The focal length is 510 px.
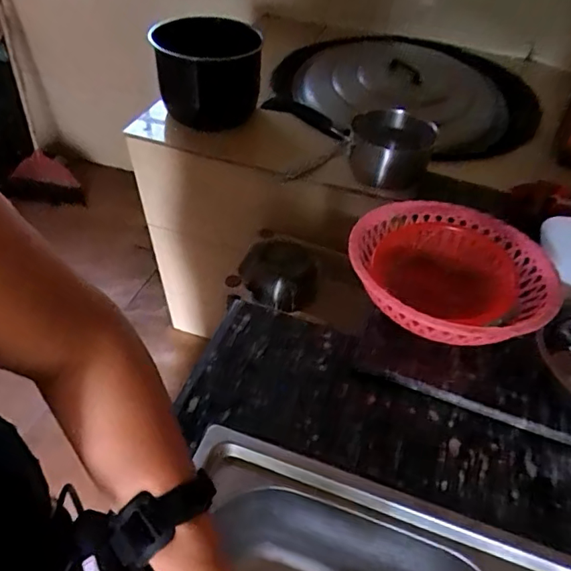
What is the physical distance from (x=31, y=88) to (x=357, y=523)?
2.050 meters

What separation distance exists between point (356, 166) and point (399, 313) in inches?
18.30

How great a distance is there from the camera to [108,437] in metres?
0.341

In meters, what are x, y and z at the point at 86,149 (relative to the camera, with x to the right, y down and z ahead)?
(-0.807, -0.554, 2.062)

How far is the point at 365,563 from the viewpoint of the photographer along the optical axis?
57.7 cm

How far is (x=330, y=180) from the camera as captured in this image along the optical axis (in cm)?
99.6

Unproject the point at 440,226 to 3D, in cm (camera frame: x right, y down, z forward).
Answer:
(21.8, -8.3, 71.3)

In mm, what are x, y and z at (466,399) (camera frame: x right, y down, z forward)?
(213, 134, 595)

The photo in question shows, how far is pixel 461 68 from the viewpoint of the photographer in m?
1.294

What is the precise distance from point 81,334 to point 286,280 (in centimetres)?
68.1

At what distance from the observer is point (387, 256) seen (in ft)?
2.316

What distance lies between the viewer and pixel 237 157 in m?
1.093

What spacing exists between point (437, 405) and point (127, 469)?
0.383 metres

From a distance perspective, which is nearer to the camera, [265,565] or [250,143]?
[265,565]

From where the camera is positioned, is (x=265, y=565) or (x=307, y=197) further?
(x=307, y=197)

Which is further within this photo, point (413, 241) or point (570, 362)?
point (413, 241)

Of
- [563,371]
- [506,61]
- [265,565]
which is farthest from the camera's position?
[506,61]

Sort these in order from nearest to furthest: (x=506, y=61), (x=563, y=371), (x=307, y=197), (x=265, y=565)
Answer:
(x=563, y=371)
(x=265, y=565)
(x=307, y=197)
(x=506, y=61)

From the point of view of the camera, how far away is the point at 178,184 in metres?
1.148

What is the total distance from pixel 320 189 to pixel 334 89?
430 mm

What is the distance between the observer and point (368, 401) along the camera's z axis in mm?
601

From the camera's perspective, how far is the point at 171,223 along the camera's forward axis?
4.005 ft

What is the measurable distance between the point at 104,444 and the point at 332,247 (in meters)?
0.776
